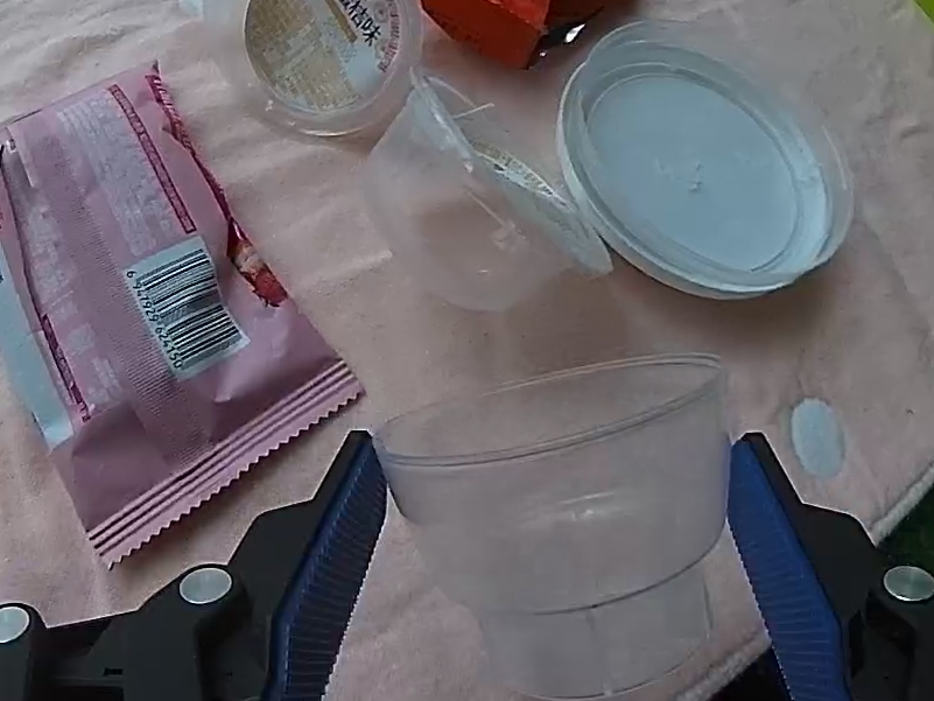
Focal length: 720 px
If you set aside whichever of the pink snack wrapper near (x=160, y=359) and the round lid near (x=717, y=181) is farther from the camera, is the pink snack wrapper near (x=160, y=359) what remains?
Yes.

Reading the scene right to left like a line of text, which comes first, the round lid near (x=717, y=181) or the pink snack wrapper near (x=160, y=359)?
The round lid.

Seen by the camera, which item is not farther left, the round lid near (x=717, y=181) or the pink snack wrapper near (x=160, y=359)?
The round lid.

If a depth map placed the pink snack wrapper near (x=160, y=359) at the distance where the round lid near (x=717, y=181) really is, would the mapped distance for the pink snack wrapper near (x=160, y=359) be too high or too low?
Too high.

